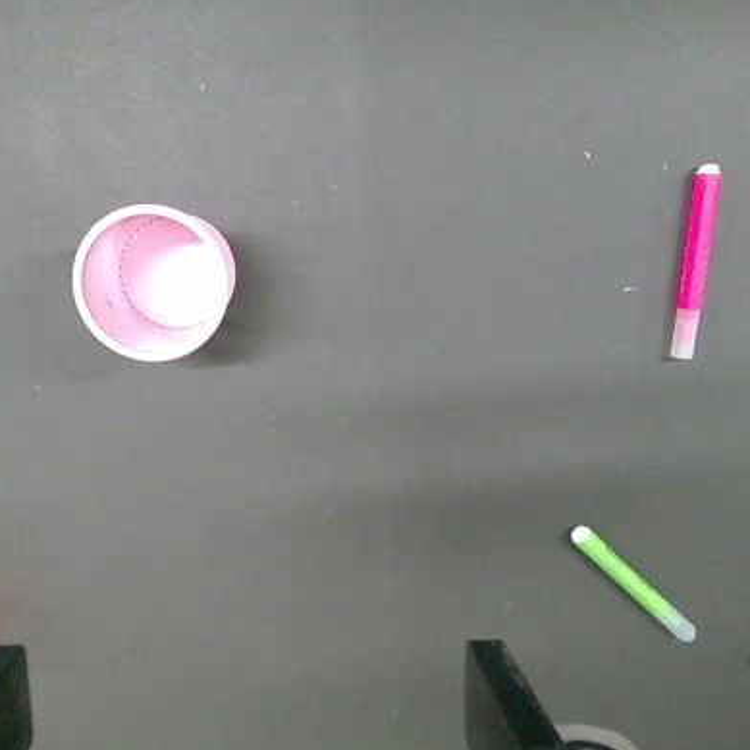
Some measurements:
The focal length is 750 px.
Question: how far ahead of the gripper tips is the pink cup at (153, 280) along its axis
Use a full sentence.
Answer: Along the tool axis, the pink cup at (153, 280) sits beyond the tool tip by 0.372 meters.

Question: Looking at the wrist camera feed, what's the up/down separation between the pink cup at (153, 280) and the gripper's pointing line? Use a full sentence.
Answer: In the eye-in-hand camera, the up/down gap between the gripper's aim and the pink cup at (153, 280) is 0.120 meters up.

Question: Is the pink cup at (153, 280) leftwards compared to the claw? Write 1 for yes and 0 for no.
Answer: 1

